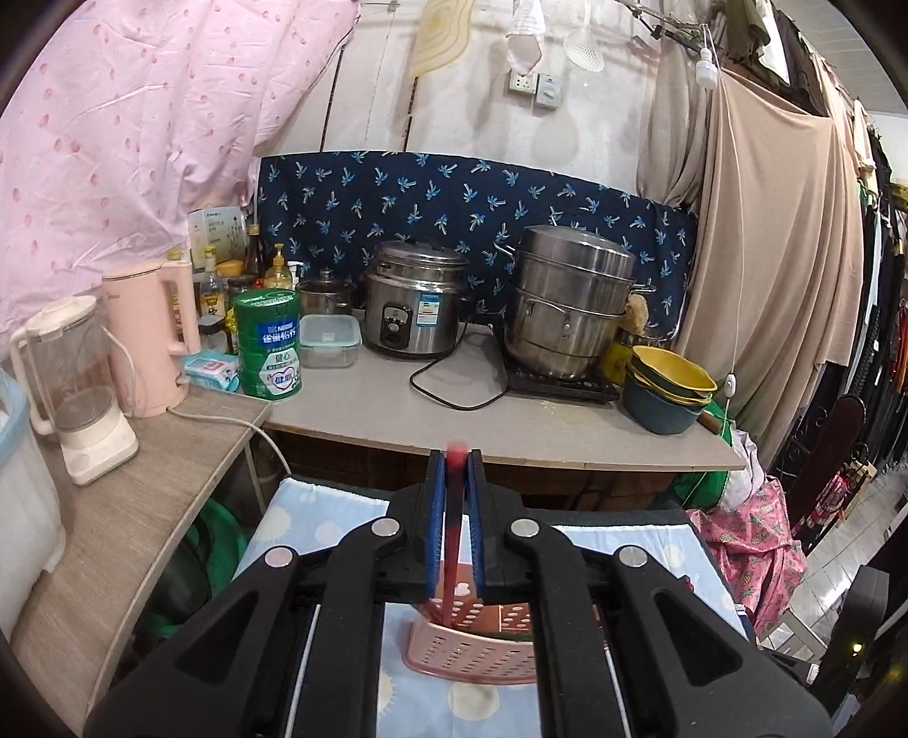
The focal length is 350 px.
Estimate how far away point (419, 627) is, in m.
0.201
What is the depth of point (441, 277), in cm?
77.9
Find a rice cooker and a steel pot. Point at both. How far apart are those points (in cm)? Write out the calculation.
Rice cooker: pixel (414, 282), depth: about 75.7 cm
Steel pot: pixel (556, 339), depth: about 72.7 cm
Gap in the image plane: about 33.3 cm
Depth gap = 75.7 - 72.7 = 3.0 cm
Straight-line distance = sqrt(gap in the image plane^2 + depth gap^2) = sqrt(33.3^2 + 3.0^2) = 33.4 cm
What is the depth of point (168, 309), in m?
0.410
